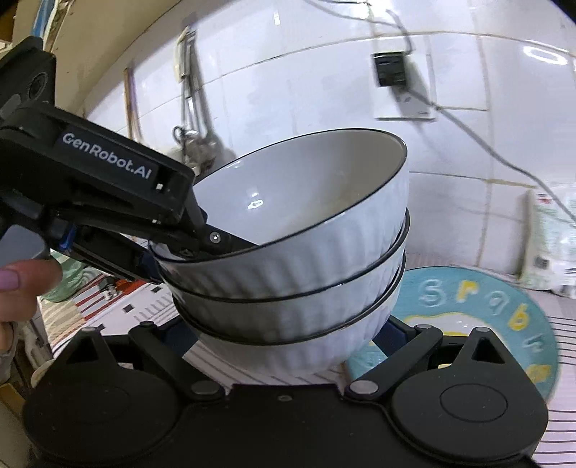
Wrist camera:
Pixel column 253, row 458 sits 0.037 metres from the camera.
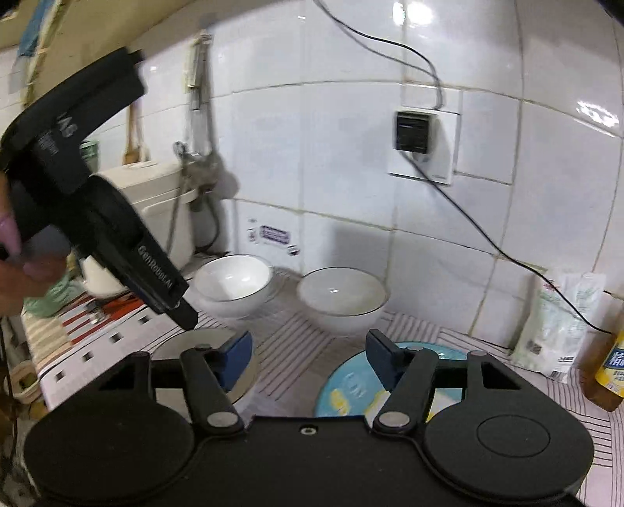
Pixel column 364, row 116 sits 0.342 metres from the camera.
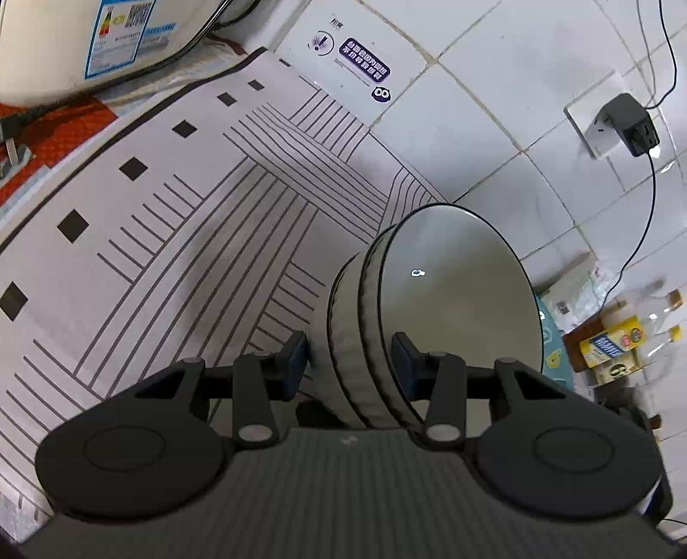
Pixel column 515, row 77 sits 0.271 metres from the camera.
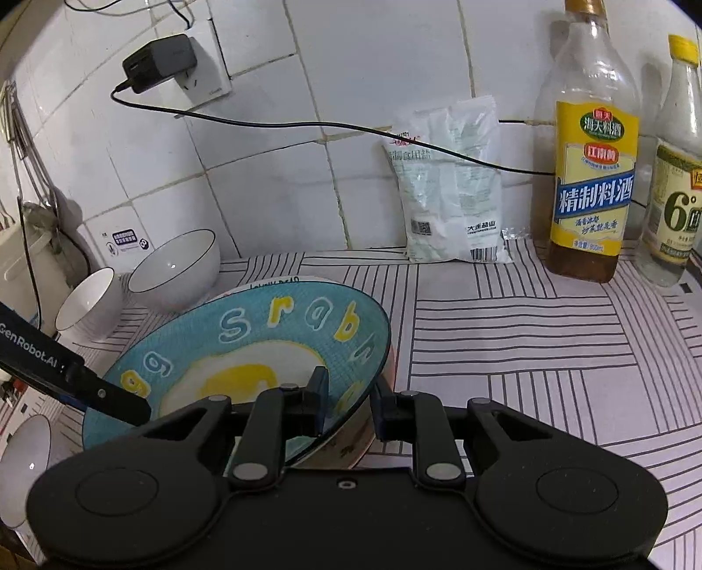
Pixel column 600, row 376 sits 0.176 metres from the camera.
